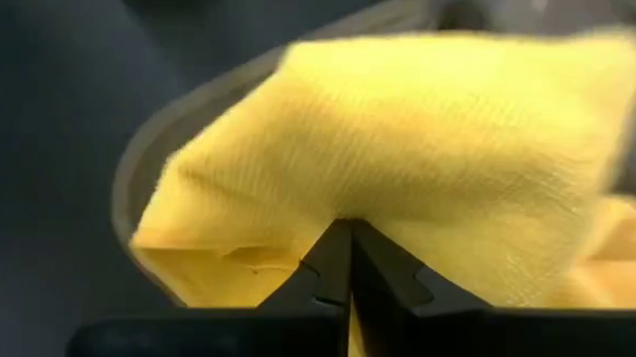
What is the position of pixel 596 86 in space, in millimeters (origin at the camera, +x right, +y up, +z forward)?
(81, 27, 101)

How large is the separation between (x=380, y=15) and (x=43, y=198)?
24.4 cm

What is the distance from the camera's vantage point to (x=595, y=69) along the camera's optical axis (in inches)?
4.02

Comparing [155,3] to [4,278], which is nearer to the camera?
[4,278]

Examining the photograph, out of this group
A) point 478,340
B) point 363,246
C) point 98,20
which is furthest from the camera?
point 98,20

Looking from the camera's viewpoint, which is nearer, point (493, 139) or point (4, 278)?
point (493, 139)

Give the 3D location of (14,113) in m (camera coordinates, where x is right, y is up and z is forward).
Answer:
(-0.194, 0.042, 0.221)

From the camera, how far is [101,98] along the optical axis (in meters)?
0.223

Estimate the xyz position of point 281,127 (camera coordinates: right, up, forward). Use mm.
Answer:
(-10, 15, 101)

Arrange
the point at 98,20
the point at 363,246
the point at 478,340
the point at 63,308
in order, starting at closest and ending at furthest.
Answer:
the point at 478,340
the point at 363,246
the point at 63,308
the point at 98,20

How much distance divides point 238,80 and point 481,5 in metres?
0.175

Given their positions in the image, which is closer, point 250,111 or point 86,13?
point 250,111

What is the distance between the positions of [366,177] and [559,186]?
0.169 feet

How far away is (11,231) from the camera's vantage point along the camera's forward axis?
0.675ft

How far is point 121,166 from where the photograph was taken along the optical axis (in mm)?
214

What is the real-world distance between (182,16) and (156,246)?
0.187m

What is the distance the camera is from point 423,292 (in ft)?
0.210

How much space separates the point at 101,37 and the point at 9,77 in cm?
6.3

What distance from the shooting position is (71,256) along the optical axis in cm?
20.3

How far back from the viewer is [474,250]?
0.343ft

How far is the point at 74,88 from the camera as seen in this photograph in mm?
225

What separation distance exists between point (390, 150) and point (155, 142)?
172 mm

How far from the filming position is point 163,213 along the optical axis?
110mm
